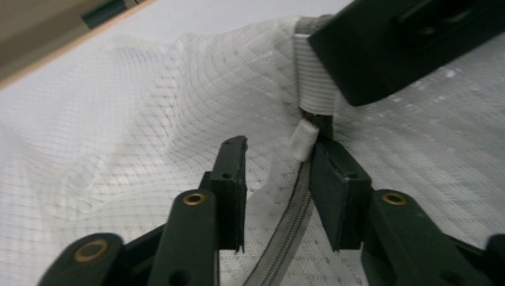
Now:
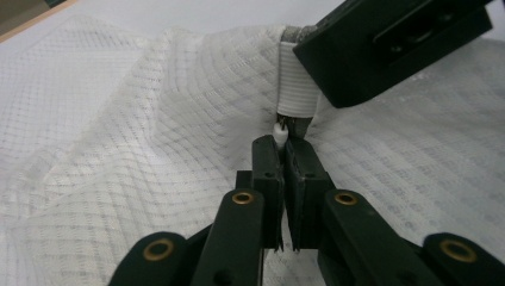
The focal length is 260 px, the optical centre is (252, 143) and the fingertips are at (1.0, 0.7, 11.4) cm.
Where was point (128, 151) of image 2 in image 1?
[158, 160]
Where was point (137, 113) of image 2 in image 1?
[162, 122]
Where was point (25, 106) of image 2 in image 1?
[69, 118]
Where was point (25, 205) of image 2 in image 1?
[73, 209]
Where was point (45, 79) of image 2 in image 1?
[86, 93]
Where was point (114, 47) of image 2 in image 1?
[147, 61]
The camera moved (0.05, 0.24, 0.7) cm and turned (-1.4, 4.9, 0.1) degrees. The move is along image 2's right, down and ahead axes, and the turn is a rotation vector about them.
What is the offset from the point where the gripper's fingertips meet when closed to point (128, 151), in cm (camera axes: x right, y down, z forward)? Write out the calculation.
Match in image 1: (158, 160)
Lens distortion: small
Without the rotation = (158, 160) rotated by (1.4, -4.9, -0.1) degrees = (132, 154)
Parallax in x = 132 - 128 = 4 px, too small to triangulate
Estimated depth ≈ 14.9 cm
Right of the camera = (x - centre x) × depth / focal length = (128 - 252) × 14.9 / 260 = -7.1 cm
Down from the camera = (y - centre y) × depth / focal length = (151 - 143) × 14.9 / 260 = 0.5 cm
From the fingertips = (right, down, depth) - fingertips = (-7.1, 0.5, 14.9) - (1.0, 0.7, 11.4) = (-8.1, -0.2, 3.5) cm
Between the fingers? no
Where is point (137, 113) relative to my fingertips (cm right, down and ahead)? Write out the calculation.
Match in image 1: (162, 122)
Lens distortion: small
Without the rotation = (162, 122) rotated by (1.4, -4.9, -0.1) degrees = (136, 115)
Parallax in y = 115 - 113 = 2 px, too small to triangulate
Estimated depth ≈ 16.5 cm
Right of the camera = (x - centre x) × depth / focal length = (137 - 252) × 16.5 / 260 = -7.3 cm
Down from the camera = (y - centre y) × depth / focal length = (113 - 143) × 16.5 / 260 = -1.9 cm
From the fingertips = (right, down, depth) - fingertips = (-7.3, -1.9, 16.5) - (1.0, 0.7, 11.4) = (-8.3, -2.6, 5.1) cm
Between the fingers? no
